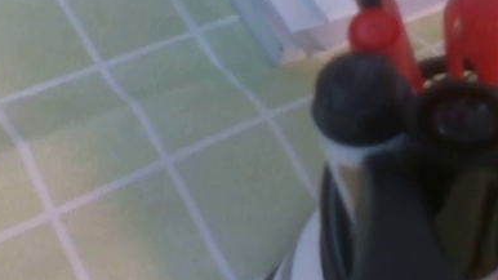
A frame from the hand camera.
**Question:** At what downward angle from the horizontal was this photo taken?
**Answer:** 56 deg

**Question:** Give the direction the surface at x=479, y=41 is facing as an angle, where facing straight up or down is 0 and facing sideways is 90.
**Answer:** 74 deg

